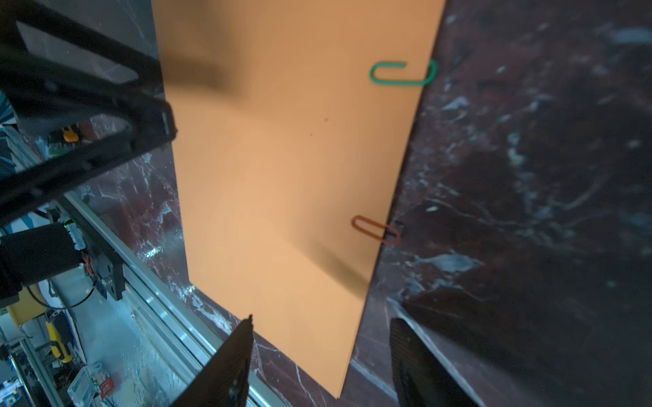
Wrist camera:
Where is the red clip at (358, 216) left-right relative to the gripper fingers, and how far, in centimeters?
right 1.6cm
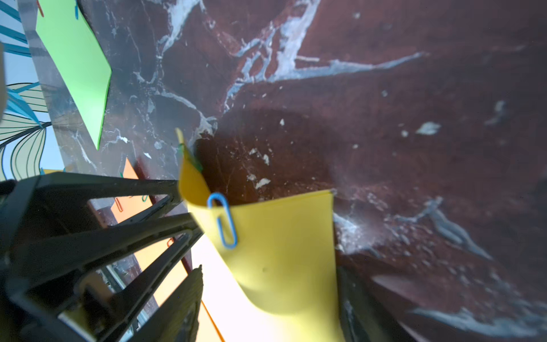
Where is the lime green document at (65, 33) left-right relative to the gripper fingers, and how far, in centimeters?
left 26.0cm
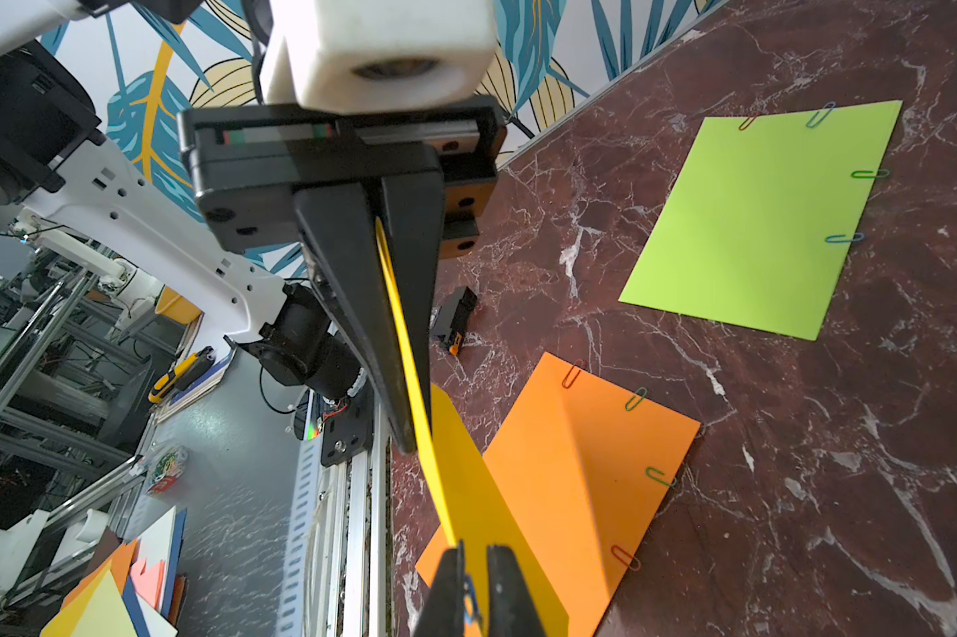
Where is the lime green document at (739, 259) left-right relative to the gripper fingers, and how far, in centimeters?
right 21.4cm
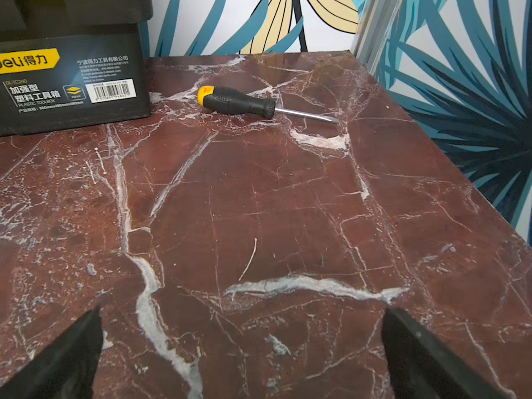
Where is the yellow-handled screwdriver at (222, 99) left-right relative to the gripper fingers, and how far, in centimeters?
left 2.4cm
